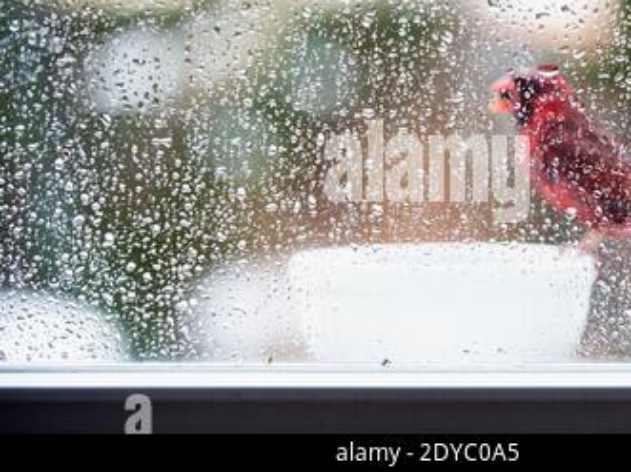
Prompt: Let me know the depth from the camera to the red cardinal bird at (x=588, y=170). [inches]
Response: 35.7

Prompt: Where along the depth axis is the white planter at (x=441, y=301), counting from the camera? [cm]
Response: 90.6

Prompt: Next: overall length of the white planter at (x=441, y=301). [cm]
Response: 18.4

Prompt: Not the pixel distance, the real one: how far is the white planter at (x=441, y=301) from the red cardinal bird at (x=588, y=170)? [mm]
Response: 126

